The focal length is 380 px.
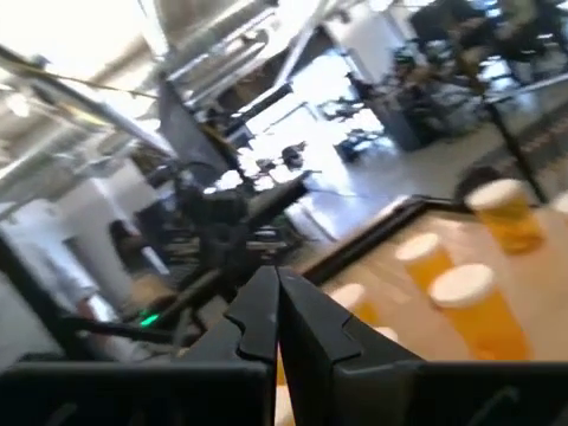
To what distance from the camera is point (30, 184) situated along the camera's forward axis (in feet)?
12.520

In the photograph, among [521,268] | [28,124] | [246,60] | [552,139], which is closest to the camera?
[521,268]

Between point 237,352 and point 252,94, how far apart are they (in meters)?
4.769

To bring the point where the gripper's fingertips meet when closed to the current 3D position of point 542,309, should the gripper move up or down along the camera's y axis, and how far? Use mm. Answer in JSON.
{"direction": "down", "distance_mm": 58}

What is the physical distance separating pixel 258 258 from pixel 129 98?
4117 millimetres

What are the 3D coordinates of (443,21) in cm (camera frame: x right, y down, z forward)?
(156.2, -189.4, 398.8)

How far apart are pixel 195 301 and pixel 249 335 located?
1.086 meters

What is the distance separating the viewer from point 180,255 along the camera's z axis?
60.3cm

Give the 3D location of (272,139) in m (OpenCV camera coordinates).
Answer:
(-0.150, -0.894, 4.687)

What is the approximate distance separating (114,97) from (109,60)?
386 mm

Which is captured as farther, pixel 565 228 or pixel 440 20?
pixel 440 20

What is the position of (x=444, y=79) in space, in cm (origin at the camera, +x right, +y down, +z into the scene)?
(165.4, -138.7, 420.0)

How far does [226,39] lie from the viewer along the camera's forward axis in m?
4.406

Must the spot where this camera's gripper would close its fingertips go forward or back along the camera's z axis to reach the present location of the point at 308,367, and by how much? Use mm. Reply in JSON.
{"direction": "back", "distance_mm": 36}

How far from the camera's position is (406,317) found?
42.2 centimetres

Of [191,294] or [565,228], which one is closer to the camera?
[565,228]

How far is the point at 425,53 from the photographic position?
4170 mm

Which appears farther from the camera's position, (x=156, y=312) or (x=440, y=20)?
(x=440, y=20)

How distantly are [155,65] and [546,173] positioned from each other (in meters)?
3.759

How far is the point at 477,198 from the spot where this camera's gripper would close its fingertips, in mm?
368

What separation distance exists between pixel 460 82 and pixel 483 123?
1.591 ft

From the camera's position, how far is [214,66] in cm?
446.5

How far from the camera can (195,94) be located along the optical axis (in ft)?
14.673

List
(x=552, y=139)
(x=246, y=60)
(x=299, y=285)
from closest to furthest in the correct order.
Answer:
1. (x=299, y=285)
2. (x=552, y=139)
3. (x=246, y=60)

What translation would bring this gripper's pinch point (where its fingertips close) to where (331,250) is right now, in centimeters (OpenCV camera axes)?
(10.3, 6.3, 75.4)

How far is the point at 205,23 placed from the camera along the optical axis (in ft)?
14.075

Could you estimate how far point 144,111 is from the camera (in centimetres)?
422.5
